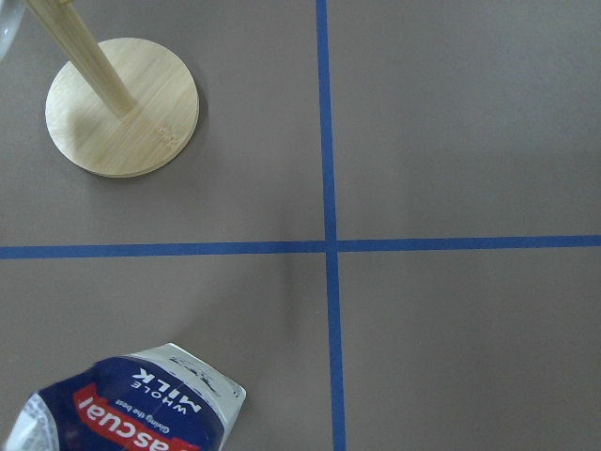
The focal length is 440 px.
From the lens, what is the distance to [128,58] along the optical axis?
1.268ft

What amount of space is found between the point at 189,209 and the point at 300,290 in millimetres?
118

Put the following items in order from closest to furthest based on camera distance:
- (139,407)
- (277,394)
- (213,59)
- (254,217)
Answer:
(139,407) < (277,394) < (254,217) < (213,59)

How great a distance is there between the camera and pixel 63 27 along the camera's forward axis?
0.26 meters

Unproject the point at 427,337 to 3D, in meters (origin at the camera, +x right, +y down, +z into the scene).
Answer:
(0.104, 0.091, 0.360)

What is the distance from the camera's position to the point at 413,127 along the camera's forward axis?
0.40m

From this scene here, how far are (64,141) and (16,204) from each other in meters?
0.07

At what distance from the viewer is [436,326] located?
1.189ft

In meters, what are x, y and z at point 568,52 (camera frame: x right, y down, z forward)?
(0.258, -0.170, 0.419)

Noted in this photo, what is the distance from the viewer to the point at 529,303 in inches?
14.53

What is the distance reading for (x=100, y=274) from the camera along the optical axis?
36.0 centimetres

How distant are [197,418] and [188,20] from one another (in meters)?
0.35

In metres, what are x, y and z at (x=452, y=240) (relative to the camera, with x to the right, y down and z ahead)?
(0.131, 0.011, 0.378)

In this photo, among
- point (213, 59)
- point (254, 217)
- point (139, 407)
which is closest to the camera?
point (139, 407)

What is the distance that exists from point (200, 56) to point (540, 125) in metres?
0.32

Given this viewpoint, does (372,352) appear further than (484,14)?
No

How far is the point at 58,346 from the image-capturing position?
1.140 feet

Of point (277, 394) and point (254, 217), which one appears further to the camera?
point (254, 217)

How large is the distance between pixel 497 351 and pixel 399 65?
0.27m

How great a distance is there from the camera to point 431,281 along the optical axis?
37.0cm

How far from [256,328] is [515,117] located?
301mm

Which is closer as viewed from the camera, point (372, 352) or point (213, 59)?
point (372, 352)

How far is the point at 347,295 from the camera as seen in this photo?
365 mm
